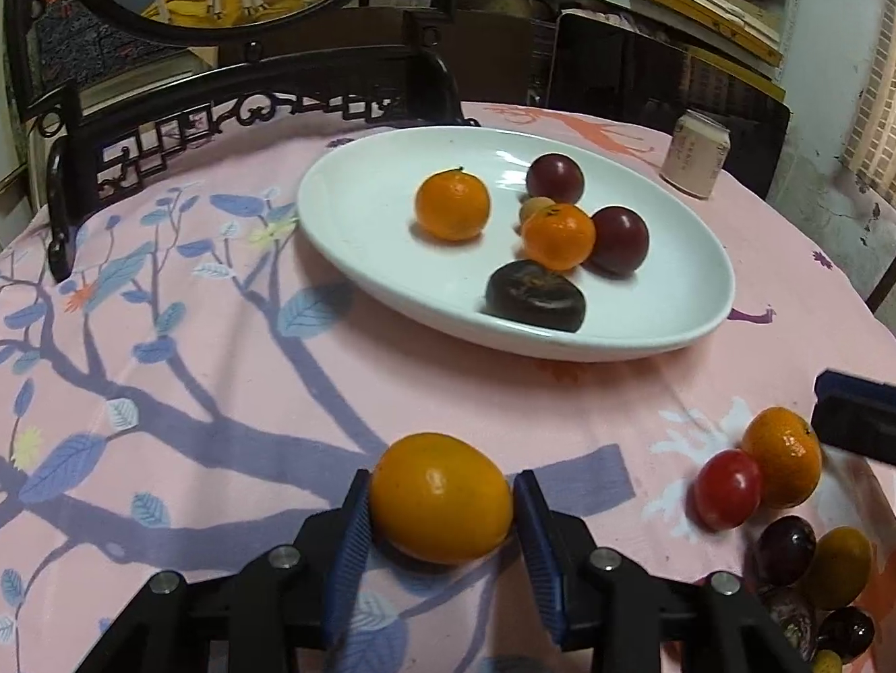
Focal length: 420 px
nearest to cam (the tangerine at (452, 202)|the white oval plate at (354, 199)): the tangerine
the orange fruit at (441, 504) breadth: 3.9cm
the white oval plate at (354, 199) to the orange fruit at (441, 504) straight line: 19.7cm
